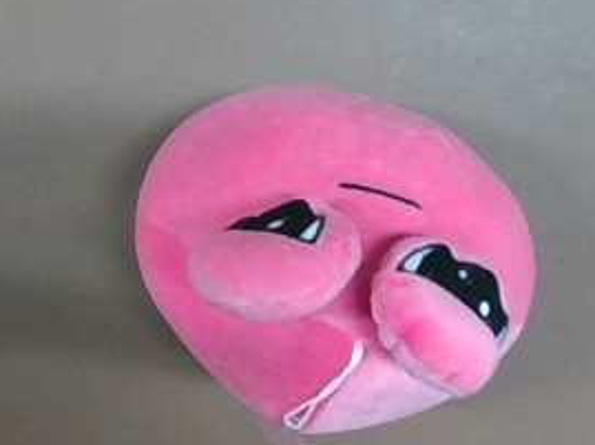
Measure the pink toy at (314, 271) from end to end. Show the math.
True size ≈ 14.8 cm
Edge pixels: (212, 374), (452, 135)
Size in the image = √((452 - 212)² + (374 - 135)²) = 339 px
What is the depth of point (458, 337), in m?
0.290
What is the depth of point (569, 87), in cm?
43.8
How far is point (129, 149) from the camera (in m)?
0.463
